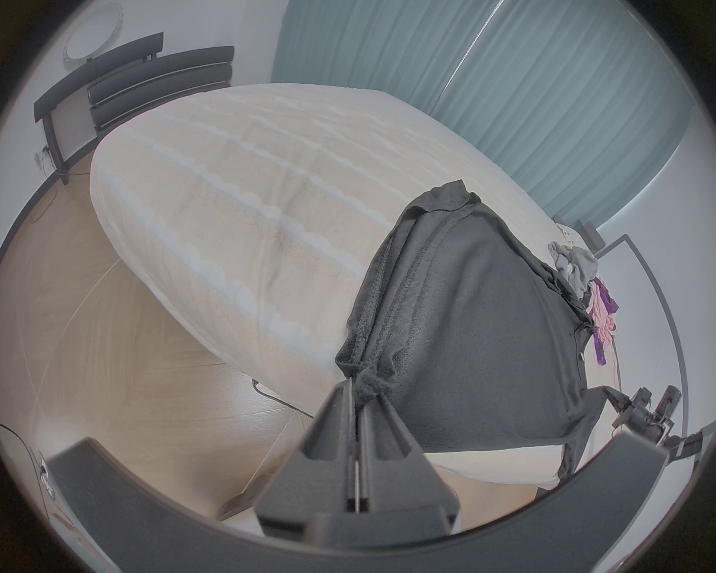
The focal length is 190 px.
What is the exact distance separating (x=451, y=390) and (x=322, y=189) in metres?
0.24

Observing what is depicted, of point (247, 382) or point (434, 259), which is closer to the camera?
point (434, 259)

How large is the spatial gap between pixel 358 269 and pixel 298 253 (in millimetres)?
53

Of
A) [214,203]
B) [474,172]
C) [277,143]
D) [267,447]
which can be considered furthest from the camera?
[474,172]

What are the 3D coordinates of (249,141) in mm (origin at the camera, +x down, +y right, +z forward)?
(-197, -148, 204)

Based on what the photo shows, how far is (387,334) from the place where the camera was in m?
0.14

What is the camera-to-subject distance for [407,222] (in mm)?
208

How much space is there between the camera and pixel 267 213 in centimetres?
16.2

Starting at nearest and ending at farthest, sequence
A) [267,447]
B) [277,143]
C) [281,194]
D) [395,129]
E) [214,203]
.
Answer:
[214,203] < [281,194] < [277,143] < [267,447] < [395,129]

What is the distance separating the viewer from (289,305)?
13.5cm

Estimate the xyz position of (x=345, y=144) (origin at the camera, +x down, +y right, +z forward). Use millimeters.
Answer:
(-237, -19, 277)

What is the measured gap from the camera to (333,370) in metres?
0.13

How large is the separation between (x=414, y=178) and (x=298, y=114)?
26.1 centimetres

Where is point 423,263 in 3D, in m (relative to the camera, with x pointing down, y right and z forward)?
(-0.022, 0.064, 0.181)

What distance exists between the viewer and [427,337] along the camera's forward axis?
152 mm

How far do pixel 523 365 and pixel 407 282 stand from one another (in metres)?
0.19

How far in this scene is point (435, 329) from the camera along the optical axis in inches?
6.24

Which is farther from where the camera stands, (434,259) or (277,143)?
(277,143)

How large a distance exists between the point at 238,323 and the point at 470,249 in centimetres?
27.5

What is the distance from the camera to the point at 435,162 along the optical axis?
1.249 feet

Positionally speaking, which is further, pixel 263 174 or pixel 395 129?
pixel 395 129

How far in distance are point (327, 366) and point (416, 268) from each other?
0.374 feet

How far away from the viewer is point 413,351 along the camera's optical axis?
5.57 inches
